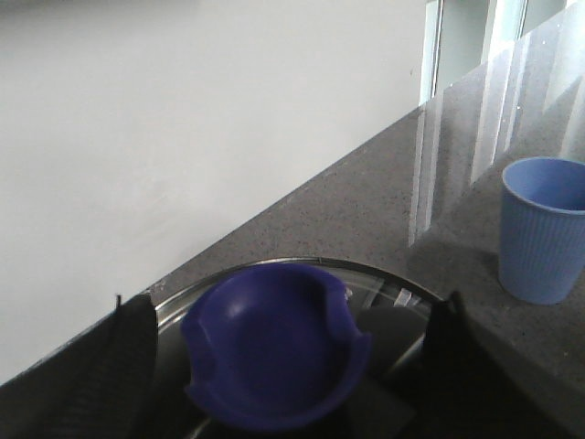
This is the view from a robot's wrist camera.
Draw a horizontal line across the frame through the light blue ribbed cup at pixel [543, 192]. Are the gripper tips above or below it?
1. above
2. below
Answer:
2
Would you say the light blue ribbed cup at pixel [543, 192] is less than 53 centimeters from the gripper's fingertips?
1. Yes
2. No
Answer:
1
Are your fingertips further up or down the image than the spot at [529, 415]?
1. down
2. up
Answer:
2
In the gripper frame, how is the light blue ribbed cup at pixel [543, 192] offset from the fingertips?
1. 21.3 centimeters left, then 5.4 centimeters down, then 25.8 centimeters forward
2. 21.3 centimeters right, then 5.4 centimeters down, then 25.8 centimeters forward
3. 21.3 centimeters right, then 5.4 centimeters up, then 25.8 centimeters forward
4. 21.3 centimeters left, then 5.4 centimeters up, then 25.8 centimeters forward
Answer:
2
